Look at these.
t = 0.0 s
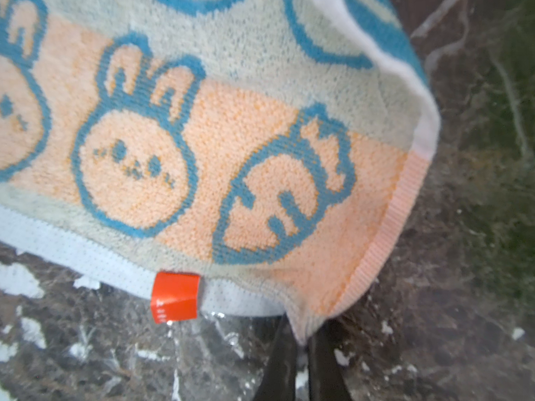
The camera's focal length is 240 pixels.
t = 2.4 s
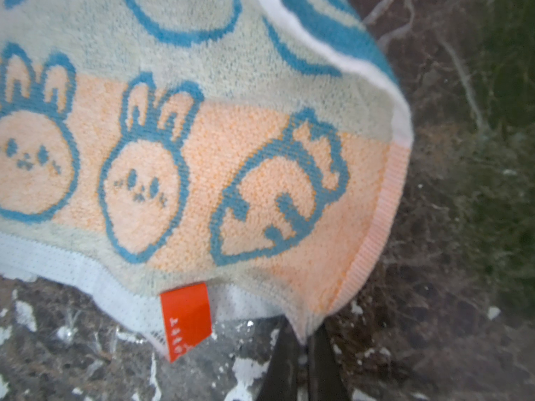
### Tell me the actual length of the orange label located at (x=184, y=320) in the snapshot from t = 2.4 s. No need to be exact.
about 1 inch

